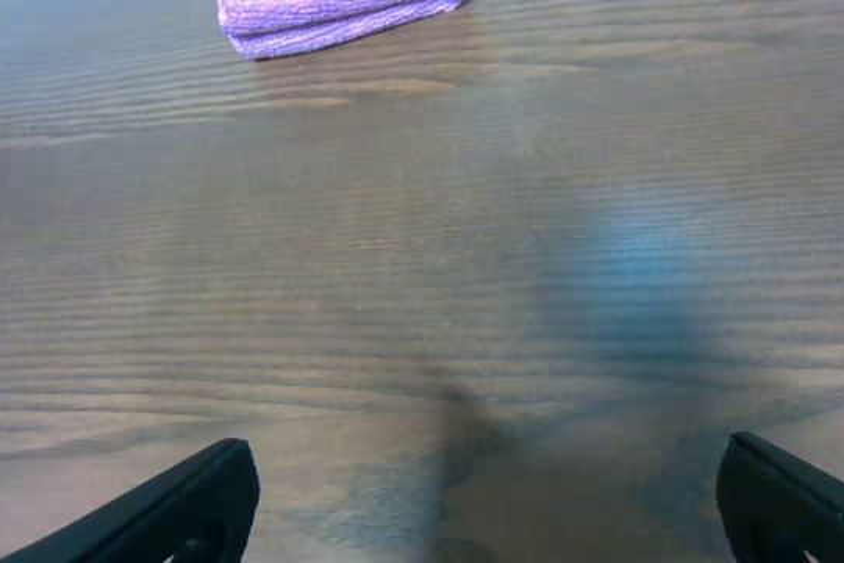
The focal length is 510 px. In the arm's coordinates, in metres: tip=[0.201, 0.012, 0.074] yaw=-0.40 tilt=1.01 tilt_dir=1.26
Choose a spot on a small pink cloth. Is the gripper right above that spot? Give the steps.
Small pink cloth: pixel (277, 28)
Where the gripper would land: (509, 517)
Error right in the picture: about -0.130 m
Error up in the picture: about 0.263 m
Picture right, in the arm's axes = (cos(yaw), sin(yaw)) = (cos(-0.40), sin(-0.40)) = (0.921, -0.389)
Picture up, in the arm's axes = (-sin(yaw), cos(yaw)) = (0.389, 0.921)
Move = error right * picture right + error up * picture up = -0.130 * (0.921, -0.389) + 0.263 * (0.389, 0.921) = (-0.017, 0.293) m
New position = tip + move = (0.201, 0.012) + (-0.017, 0.293) = (0.184, 0.305) m
Length of the move = sqrt((-0.017)^2 + 0.293^2) = 0.293 m
Lined up (within 0.02 m)? 0.293 >= 0.02, so no
